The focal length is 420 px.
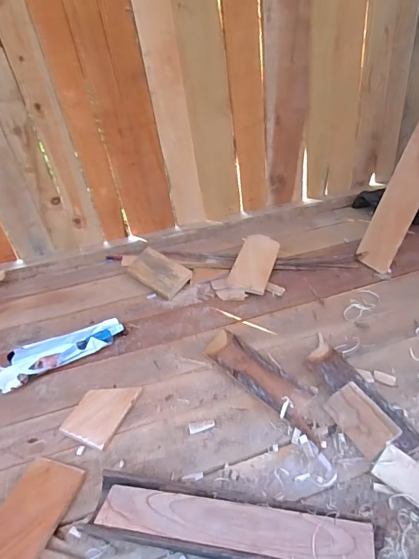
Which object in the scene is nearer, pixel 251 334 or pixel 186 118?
pixel 251 334

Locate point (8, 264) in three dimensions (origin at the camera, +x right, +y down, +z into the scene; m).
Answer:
(-0.552, -0.042, 1.148)

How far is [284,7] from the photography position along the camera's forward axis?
102.8cm

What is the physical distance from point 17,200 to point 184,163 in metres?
0.447

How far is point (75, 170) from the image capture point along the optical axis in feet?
3.524

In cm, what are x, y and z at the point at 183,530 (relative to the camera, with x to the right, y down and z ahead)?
(-3.7, 35.8, 59.4)

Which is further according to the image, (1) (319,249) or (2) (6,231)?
(1) (319,249)

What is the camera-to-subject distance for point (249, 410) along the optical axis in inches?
31.03

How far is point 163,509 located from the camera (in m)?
0.618

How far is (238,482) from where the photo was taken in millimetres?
690

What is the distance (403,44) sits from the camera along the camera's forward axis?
1.207 metres

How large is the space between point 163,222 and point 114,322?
42.8 cm

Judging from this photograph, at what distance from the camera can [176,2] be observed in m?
0.948

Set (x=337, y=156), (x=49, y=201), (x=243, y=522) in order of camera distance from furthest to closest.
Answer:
(x=337, y=156), (x=49, y=201), (x=243, y=522)

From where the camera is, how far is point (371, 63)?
1.203m

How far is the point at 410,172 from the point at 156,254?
670 millimetres

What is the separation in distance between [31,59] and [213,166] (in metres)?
0.516

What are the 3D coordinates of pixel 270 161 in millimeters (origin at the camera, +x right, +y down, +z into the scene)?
(185, -355, 1253)

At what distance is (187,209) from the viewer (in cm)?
123.3

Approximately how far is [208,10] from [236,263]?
0.606 m

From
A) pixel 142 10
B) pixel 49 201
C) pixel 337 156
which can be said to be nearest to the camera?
pixel 142 10

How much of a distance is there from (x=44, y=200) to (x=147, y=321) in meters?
0.425

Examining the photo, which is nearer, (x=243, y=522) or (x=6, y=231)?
(x=243, y=522)
